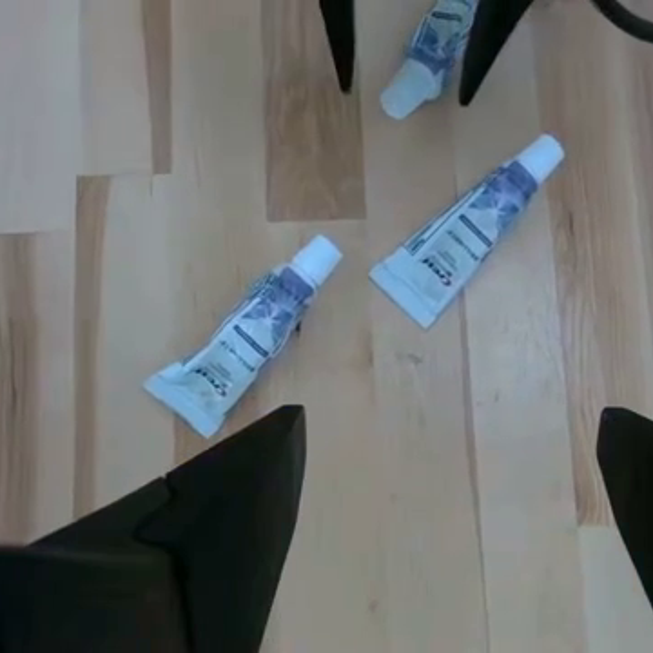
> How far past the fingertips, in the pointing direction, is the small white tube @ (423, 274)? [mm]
165 millimetres more.
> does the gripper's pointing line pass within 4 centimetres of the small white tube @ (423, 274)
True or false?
true
